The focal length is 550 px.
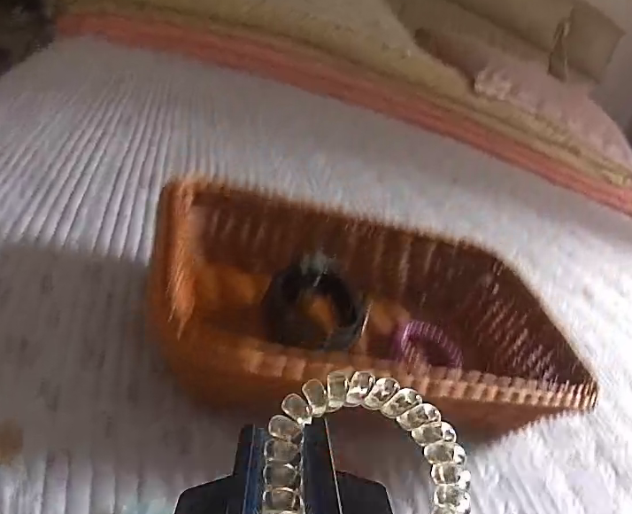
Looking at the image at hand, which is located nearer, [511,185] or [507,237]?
[507,237]

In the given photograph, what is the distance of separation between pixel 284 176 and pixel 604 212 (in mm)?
1115

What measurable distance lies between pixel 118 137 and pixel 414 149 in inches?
24.02

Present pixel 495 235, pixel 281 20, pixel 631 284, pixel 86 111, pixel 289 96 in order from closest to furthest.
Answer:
pixel 86 111, pixel 495 235, pixel 631 284, pixel 289 96, pixel 281 20

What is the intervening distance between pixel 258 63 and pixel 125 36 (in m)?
0.291

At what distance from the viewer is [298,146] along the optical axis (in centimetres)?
75.4

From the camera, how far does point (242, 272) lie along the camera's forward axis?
39.0cm

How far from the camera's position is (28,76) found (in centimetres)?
66.9

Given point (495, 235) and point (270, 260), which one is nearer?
point (270, 260)

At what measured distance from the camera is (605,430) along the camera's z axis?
404 mm

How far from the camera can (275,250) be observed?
0.400m

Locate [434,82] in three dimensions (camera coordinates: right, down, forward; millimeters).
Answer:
(284, -419, 1243)

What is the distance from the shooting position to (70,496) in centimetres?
20.3

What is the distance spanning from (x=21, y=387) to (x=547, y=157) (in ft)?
4.692

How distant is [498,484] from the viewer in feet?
1.001

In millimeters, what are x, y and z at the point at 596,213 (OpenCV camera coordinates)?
(728, -126, 1286)

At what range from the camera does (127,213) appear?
0.429 meters

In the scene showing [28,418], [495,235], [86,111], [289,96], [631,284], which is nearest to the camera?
[28,418]

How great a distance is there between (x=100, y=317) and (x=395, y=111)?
1049 millimetres

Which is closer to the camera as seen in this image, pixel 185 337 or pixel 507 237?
pixel 185 337

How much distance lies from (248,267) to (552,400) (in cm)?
22.9

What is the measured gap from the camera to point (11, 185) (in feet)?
1.326

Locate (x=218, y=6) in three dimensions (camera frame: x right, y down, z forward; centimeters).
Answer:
(-20.2, -54.0, 107.2)
